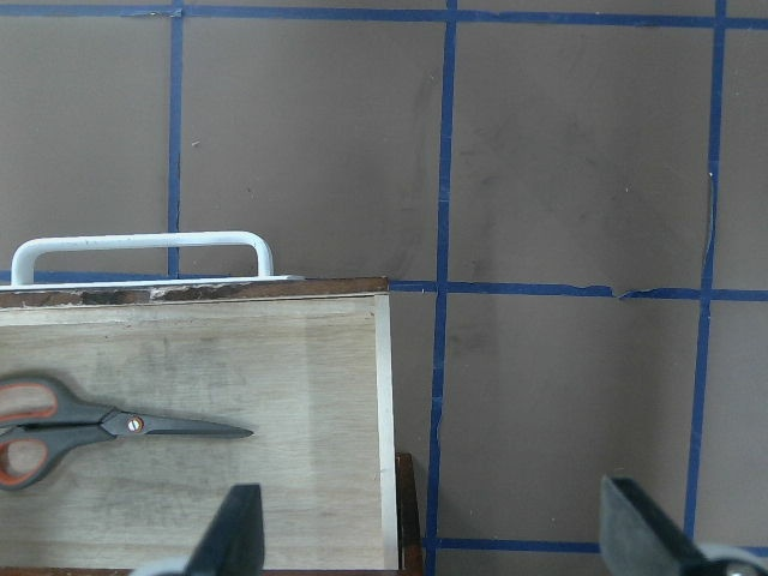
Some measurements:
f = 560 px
Q: Relative to the gripper's current aim, how far over and up or down is the white bar handle at 22,267?
A: 24.8 centimeters left, 5.2 centimeters up
Q: How far is the white bar handle at 22,267 beyond where the jaws currently end, along the gripper axis?
A: 20.0 centimeters
